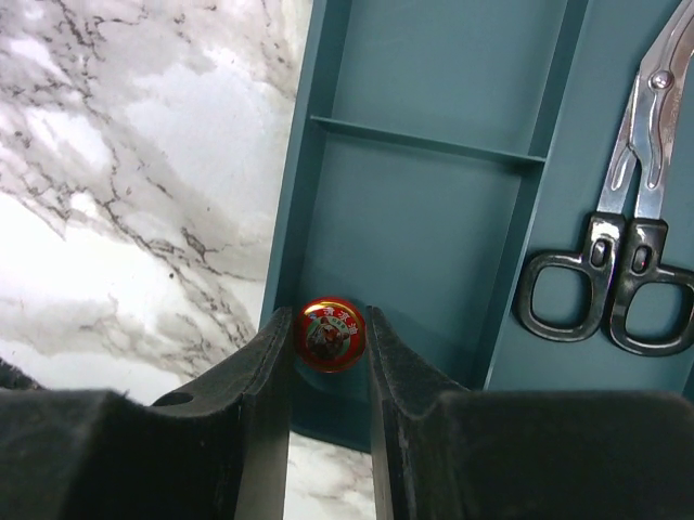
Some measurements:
**Question:** Which way should the end effector shift to line up with the tray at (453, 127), left or right?
[A] right [B] left
**Answer:** A

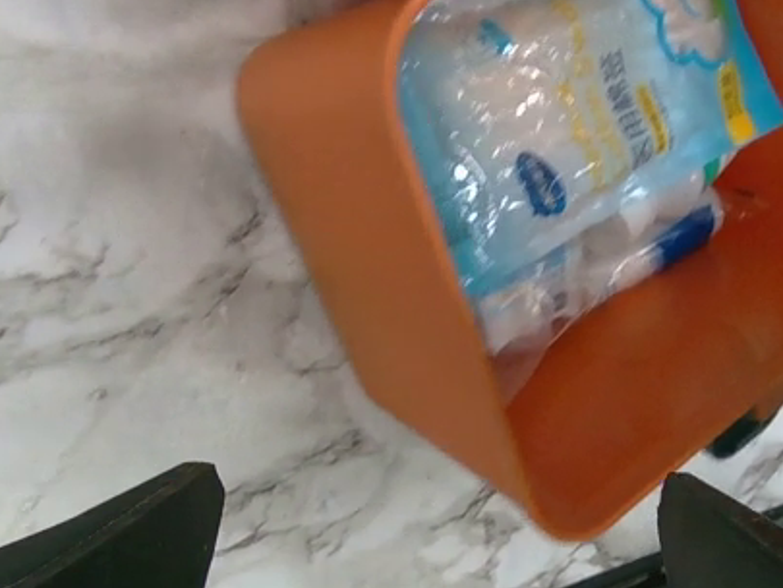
**Question:** Which way should the end effector shift to line up with the light-blue packet, left or right?
[A] right [B] left
**Answer:** A

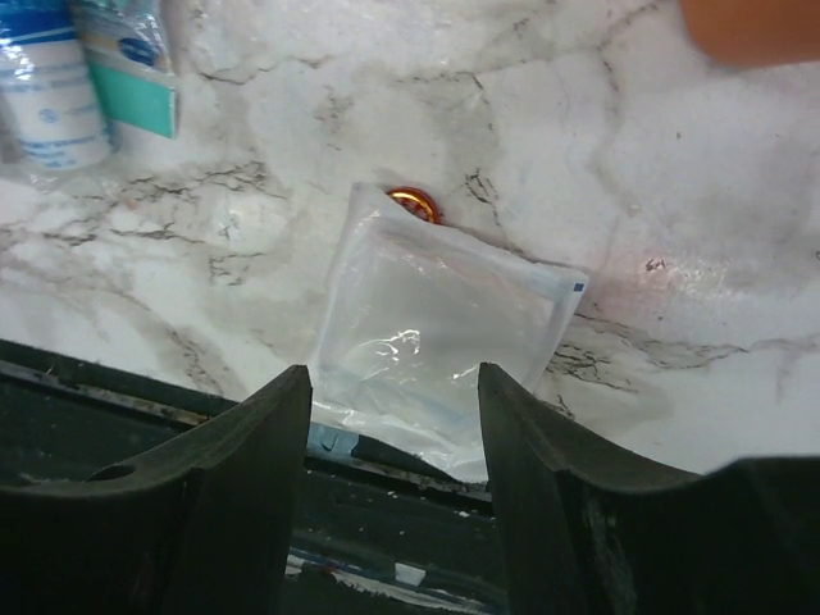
**Question:** Which way should the end effector shift to line up with the white bottle at (55, 118), left or right?
[A] right [B] left
**Answer:** B

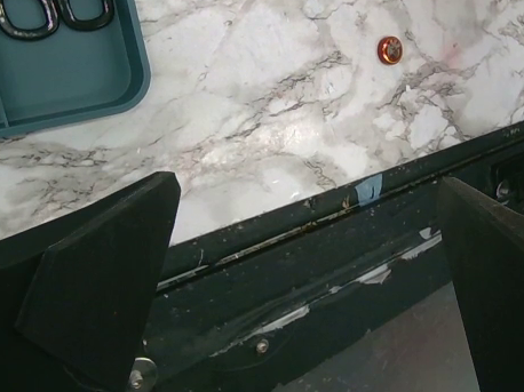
**Question:** Which way should the end effector shift to line up with the teal tray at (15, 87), left or right?
[A] left [B] right
**Answer:** A

